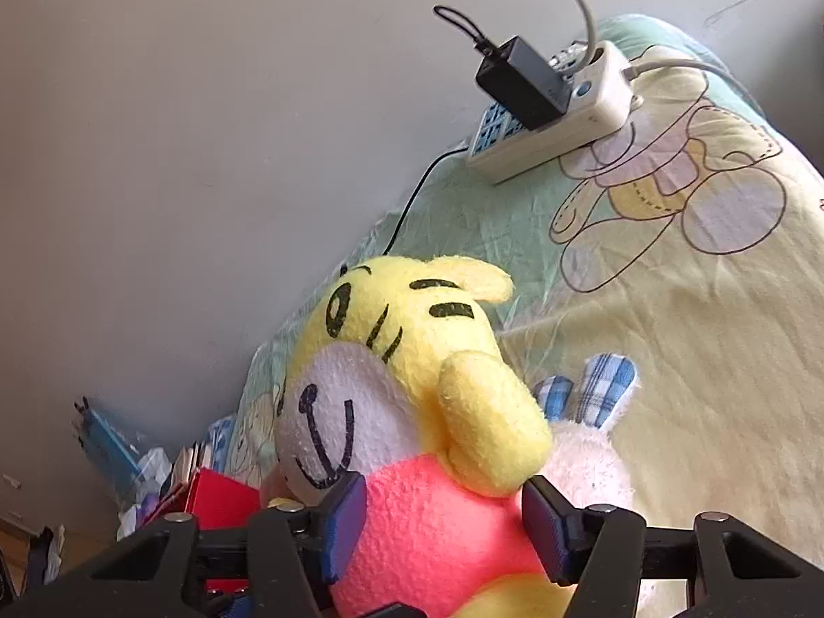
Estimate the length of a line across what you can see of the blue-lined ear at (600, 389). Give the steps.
Physical size ≈ 2.5 cm
Opposite edges: (581, 385), (629, 397)
Size in the image = √((629 − 581)² + (397 − 385)²) = 49 px
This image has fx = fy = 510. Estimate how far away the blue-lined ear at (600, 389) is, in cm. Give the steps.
Distance = focal length × physical size / size in the image = 510 × 2.5 / 49 = 26.0 cm
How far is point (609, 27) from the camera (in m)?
0.417
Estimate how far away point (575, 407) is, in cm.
25.5
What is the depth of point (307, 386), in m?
0.179
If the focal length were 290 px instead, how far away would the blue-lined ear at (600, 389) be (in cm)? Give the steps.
Distance = focal length × physical size / size in the image = 290 × 2.5 / 49 = 14.8 cm
